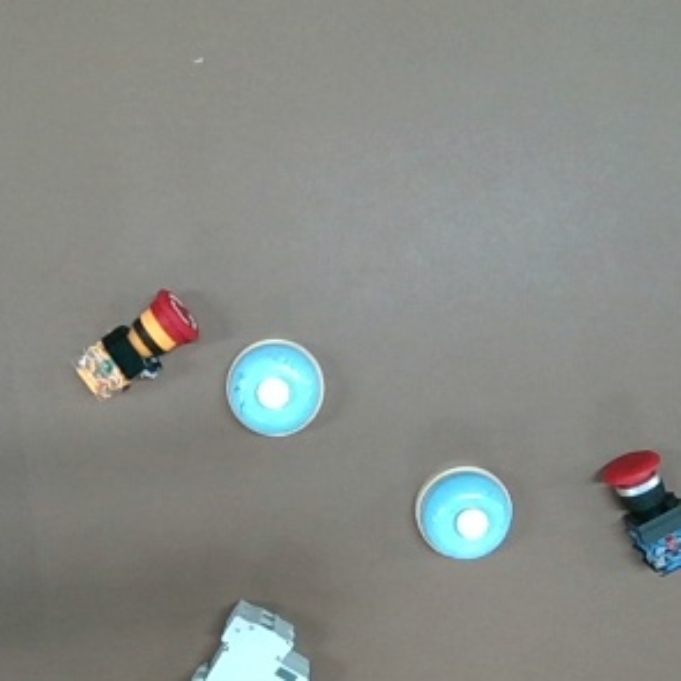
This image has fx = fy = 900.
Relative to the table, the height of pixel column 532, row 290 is 0.000 m.
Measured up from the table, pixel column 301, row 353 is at 0.020 m.
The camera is 0.600 m above the table.
